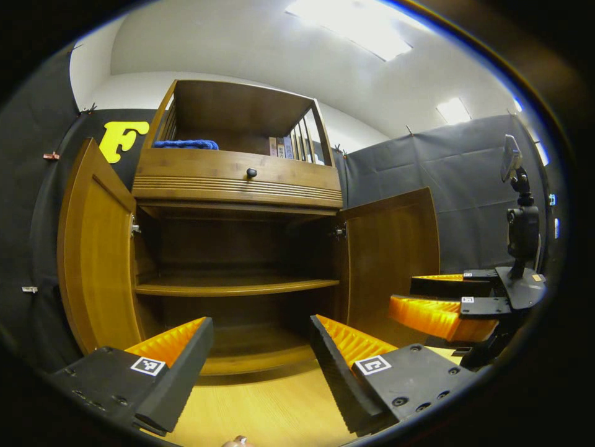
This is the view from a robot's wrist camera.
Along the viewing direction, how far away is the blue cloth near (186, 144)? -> around 0.448 metres
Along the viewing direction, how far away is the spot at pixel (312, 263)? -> around 0.677 metres
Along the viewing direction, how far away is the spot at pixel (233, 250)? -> around 0.723 metres
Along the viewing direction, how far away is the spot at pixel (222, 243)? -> around 0.709 metres
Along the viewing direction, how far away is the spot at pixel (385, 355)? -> around 0.071 metres
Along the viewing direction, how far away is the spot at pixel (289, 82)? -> around 1.598 metres
